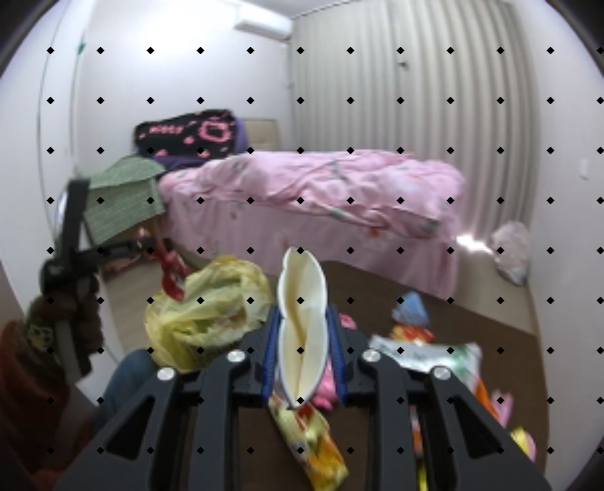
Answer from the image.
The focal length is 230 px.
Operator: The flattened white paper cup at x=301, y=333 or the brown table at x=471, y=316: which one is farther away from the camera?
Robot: The brown table, I'd say.
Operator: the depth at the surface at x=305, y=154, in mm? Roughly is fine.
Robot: Around 836 mm.
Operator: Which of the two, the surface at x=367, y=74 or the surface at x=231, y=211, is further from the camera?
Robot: The surface at x=367, y=74, by depth.
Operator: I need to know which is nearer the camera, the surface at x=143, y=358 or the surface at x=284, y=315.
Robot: The closer one is the surface at x=284, y=315.
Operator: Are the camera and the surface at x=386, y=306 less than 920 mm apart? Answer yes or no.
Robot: yes
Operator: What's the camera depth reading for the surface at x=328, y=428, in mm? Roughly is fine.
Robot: The depth is 208 mm.
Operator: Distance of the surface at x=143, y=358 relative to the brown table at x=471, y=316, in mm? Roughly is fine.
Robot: Around 627 mm.
